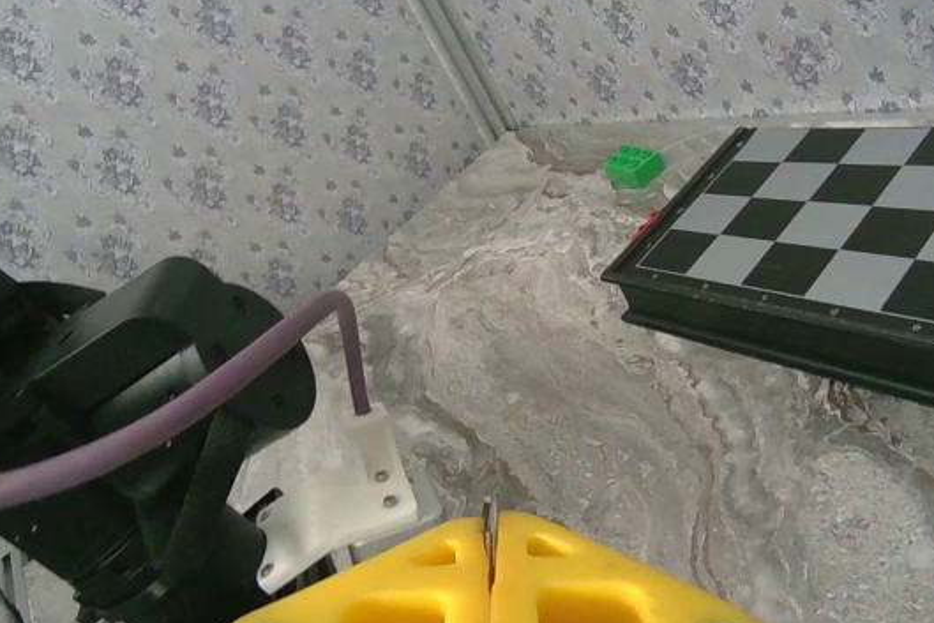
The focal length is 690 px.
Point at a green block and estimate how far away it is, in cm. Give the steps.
Location: (634, 166)
Endpoints: (606, 161), (659, 173)
Size in pixels = sqrt((659 - 606)**2 + (173 - 161)**2) = 54 px
True size ~ 5.1 cm
Depth = focal length * true size / size in pixels = 690 * 5.1 / 54 = 65.2 cm
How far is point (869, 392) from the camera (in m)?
0.35
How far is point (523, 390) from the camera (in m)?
0.49
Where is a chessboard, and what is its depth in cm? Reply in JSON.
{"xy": [846, 255], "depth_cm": 37.8}
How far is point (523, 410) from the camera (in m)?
0.47
